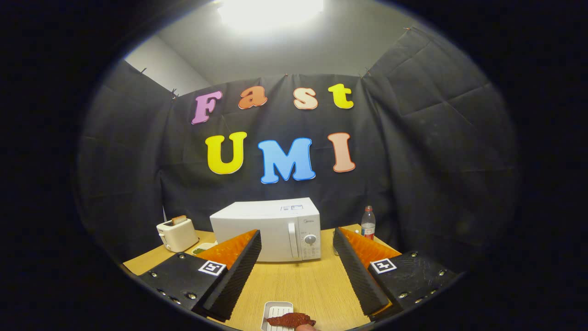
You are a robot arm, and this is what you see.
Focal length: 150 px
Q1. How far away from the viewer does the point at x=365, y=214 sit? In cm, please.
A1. 53.8 cm.

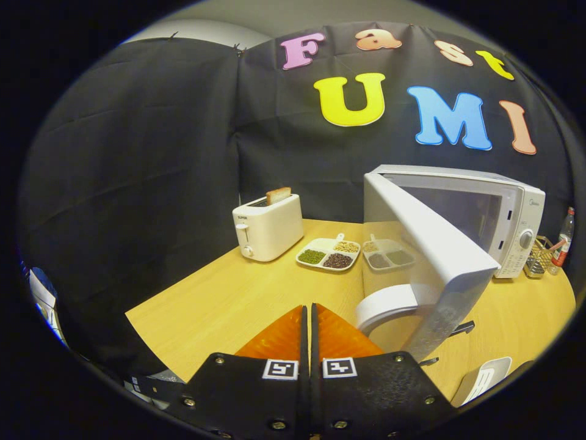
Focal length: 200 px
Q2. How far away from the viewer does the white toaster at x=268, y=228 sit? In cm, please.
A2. 49.9 cm.

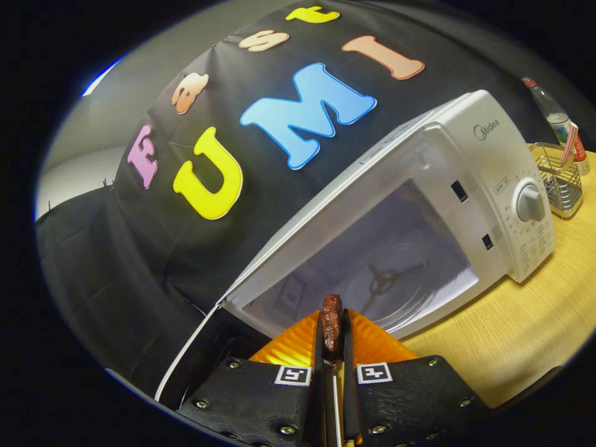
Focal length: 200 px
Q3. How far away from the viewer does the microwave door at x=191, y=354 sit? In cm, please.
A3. 13.3 cm.

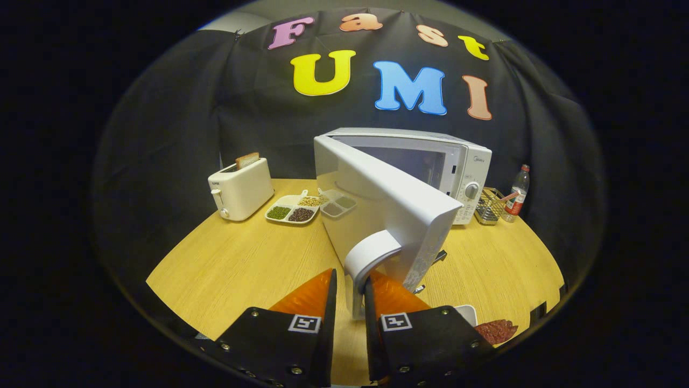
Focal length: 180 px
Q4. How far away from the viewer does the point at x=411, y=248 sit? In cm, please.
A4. 10.5 cm.

